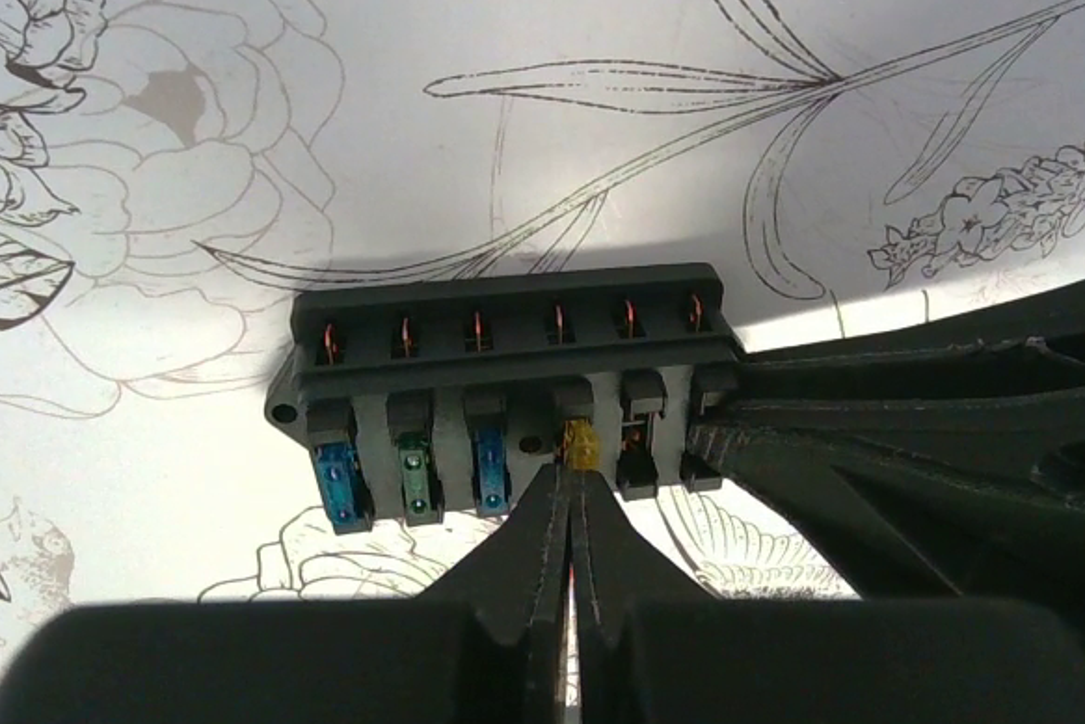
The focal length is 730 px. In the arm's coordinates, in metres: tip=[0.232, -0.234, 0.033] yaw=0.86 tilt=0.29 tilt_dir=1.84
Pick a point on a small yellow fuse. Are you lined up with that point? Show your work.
Small yellow fuse: at (583, 442)
Where the gripper would land: (542, 453)
Offset right in the image: about 0.008 m
Offset up in the image: about 0.007 m
Image right, in the arm's axes = (cos(yaw), sin(yaw)) = (cos(0.86), sin(0.86)) = (0.652, 0.758)
Image up, in the arm's axes = (-sin(yaw), cos(yaw)) = (-0.758, 0.652)
Move = offset right * image right + offset up * image up = 0.008 * (0.652, 0.758) + 0.007 * (-0.758, 0.652) = (0.000, 0.011) m
Target = tip + move = (0.232, -0.234) + (0.000, 0.011) = (0.232, -0.223) m
Distance to move = sqrt(0.000^2 + 0.011^2) = 0.011 m
Lined up (within 0.02 m)? 0.011 < 0.02, so yes
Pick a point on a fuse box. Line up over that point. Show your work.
Fuse box: at (514, 345)
Where the gripper would land: (542, 453)
Offset right in the image: about -0.003 m
Offset up in the image: about 0.021 m
Image right, in the arm's axes = (cos(yaw), sin(yaw)) = (cos(0.86), sin(0.86)) = (0.652, 0.758)
Image up, in the arm's axes = (-sin(yaw), cos(yaw)) = (-0.758, 0.652)
Move = offset right * image right + offset up * image up = -0.003 * (0.652, 0.758) + 0.021 * (-0.758, 0.652) = (-0.018, 0.011) m
Target = tip + move = (0.232, -0.234) + (-0.018, 0.011) = (0.214, -0.223) m
Distance to move = sqrt((-0.018)^2 + 0.011^2) = 0.021 m
Already lined up (within 0.02 m)? 0.021 >= 0.02, so no
